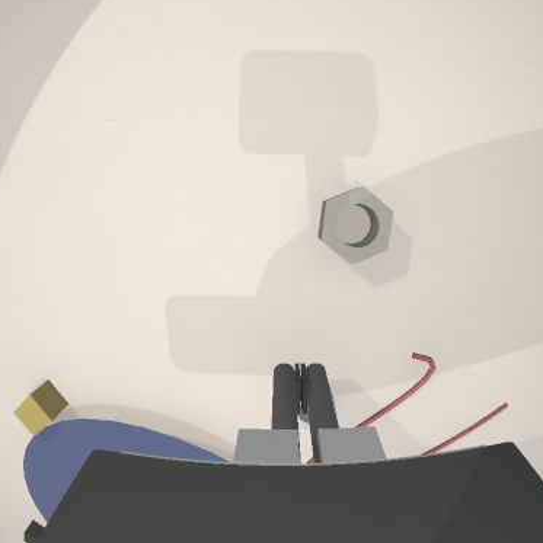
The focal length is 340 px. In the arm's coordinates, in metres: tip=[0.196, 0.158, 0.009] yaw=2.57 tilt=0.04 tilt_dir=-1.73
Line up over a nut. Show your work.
Nut: pixel (374, 232)
Going straight down, the gripper lands at: (298, 357)
Offset right in the picture: about 0.036 m
Offset up in the picture: about 0.070 m
Picture right, in the arm's axes = (cos(yaw), sin(yaw)) = (cos(2.57), sin(2.57)) = (-0.841, 0.541)
Picture up, in the arm's axes = (-sin(yaw), cos(yaw)) = (-0.541, -0.841)
Move = offset right * picture right + offset up * picture up = 0.036 * (-0.841, 0.541) + 0.070 * (-0.541, -0.841) = (-0.068, -0.039) m
New position = tip + move = (0.196, 0.158) + (-0.068, -0.039) = (0.128, 0.119) m
Distance to move = sqrt((-0.068)^2 + (-0.039)^2) = 0.078 m
Lined up before the move (within 0.02 m)? 0.078 >= 0.02, so no
